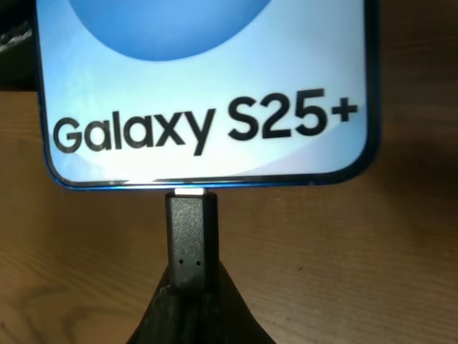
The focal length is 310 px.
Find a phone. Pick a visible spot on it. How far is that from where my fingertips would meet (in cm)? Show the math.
Where the fingertips would meet: pixel (184, 287), depth ≈ 9.5 cm
Phone: pixel (206, 93), depth ≈ 6.4 cm
Forward = object depth - fingertip depth = 6.4 - 9.5 = -3.1 cm
Right of the fingertips ≈ 0.4 cm
Down from the fingertips ≈ -5.1 cm
Distance = sqrt(forward^2 + right^2 + down^2) = sqrt((-3.1)^2 + 0.4^2 + (-5.1)^2) = 6.0 cm
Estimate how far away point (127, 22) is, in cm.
6.8
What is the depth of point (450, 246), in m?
0.205
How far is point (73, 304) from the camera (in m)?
0.350
